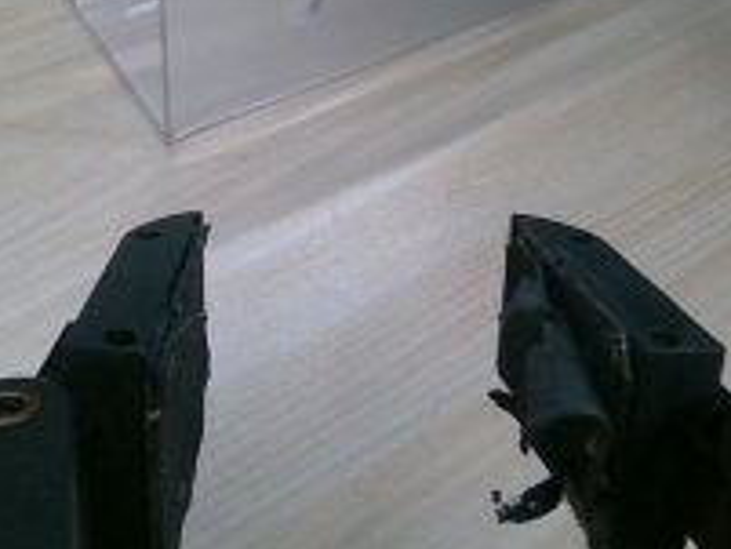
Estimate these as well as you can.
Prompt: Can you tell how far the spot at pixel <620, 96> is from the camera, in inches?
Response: That's 9.0 inches.

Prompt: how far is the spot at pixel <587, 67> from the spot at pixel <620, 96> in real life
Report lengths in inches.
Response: Somewhere around 0.5 inches.

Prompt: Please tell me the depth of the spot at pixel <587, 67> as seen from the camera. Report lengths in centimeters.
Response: It's roughly 23.4 centimeters from the lens.

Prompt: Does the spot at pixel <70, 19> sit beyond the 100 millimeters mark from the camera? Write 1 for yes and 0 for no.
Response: 1

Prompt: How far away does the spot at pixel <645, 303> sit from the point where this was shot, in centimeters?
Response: Depth: 8.5 centimeters.

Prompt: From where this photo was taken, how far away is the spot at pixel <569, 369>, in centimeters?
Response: The spot at pixel <569, 369> sits about 8.7 centimeters away.

